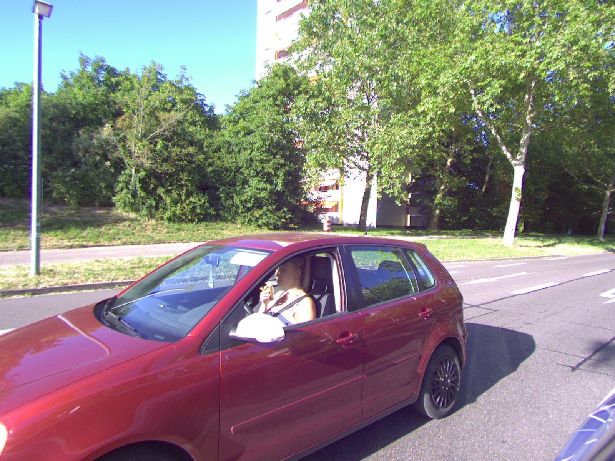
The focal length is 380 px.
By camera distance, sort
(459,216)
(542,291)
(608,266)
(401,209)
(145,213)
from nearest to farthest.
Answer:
1. (542,291)
2. (608,266)
3. (145,213)
4. (459,216)
5. (401,209)

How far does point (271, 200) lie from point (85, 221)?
996 cm

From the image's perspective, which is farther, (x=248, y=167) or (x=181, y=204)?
(x=248, y=167)

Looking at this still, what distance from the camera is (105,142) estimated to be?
64.4ft

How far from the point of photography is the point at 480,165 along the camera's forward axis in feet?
134

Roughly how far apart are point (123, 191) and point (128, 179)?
93 centimetres

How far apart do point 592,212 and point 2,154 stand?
6981 cm

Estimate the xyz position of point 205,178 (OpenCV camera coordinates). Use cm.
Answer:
(-587, -291, 2167)

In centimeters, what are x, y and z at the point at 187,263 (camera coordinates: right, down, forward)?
(-97, 26, 306)

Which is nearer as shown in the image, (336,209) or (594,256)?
(594,256)

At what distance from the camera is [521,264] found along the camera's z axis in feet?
52.7

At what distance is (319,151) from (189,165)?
7284 mm

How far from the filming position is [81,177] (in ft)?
61.3

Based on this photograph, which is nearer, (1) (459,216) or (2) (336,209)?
(1) (459,216)

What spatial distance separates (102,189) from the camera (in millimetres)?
19011

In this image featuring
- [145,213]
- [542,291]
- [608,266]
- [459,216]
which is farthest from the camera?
[459,216]

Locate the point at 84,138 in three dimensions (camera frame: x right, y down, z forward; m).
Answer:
(-11.30, -4.47, 18.91)

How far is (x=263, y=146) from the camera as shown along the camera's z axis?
73.9ft

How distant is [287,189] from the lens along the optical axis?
23.7 m

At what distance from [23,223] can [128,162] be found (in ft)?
17.5

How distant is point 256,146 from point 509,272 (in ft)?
48.7

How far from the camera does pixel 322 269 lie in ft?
13.6

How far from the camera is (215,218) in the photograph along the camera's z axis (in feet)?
69.8
